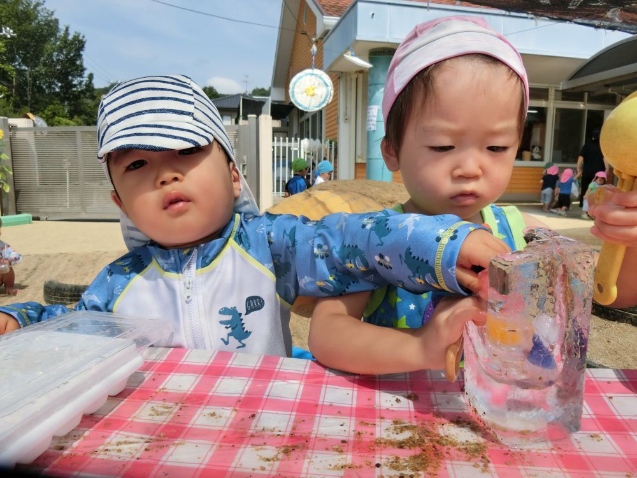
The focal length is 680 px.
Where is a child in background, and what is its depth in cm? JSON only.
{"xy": [439, 177], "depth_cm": 75.3}
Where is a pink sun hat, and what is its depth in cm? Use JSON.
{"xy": [445, 48], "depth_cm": 75.0}
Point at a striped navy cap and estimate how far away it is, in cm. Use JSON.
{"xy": [158, 116], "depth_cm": 79.3}
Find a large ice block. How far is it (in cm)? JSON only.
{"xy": [531, 341], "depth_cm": 55.9}
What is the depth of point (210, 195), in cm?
81.4
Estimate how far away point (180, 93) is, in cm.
83.6
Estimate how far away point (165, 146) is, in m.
0.766
